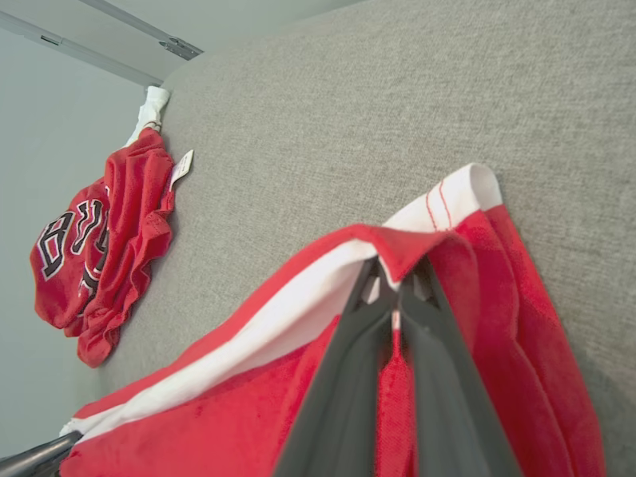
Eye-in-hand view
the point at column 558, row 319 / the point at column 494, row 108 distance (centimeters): 8
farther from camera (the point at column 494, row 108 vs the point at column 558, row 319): point at column 494, row 108
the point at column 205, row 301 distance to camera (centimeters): 27
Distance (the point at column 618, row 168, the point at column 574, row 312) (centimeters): 5
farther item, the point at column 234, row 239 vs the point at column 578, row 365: point at column 234, row 239
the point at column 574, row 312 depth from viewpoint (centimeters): 11
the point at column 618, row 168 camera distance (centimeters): 11
